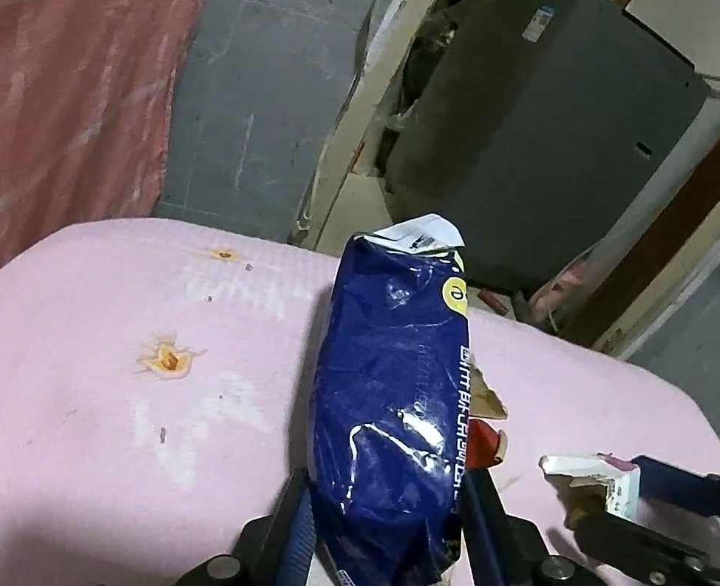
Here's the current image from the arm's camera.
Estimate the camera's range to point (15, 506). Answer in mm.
80
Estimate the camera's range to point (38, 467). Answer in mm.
91
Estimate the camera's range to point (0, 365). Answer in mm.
107
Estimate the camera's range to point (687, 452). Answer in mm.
221
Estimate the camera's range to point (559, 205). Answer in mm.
1078
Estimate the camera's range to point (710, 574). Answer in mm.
91
